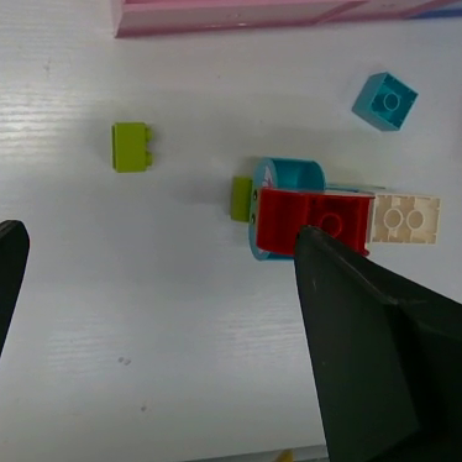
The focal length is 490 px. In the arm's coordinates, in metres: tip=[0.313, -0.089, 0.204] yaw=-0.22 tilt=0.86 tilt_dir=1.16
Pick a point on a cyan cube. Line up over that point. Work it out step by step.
Cyan cube: pixel (387, 100)
Going straight down, the gripper lands at: (106, 192)
Gap right in the picture ~ 0.207 m
Gap up in the picture ~ 0.069 m
Picture right, in the arm's axes = (cos(yaw), sin(yaw)) = (cos(-0.22), sin(-0.22)) = (0.976, -0.218)
Picture up, in the arm's axes = (-sin(yaw), cos(yaw)) = (0.218, 0.976)
Move = gap right * picture right + gap up * picture up = 0.207 * (0.976, -0.218) + 0.069 * (0.218, 0.976) = (0.217, 0.022) m
Target = tip + move = (0.313, -0.089) + (0.217, 0.022) = (0.530, -0.067) m
Length of the move = sqrt(0.217**2 + 0.022**2) = 0.218 m
Already lined up (within 0.02 m)? 0.218 >= 0.02, so no
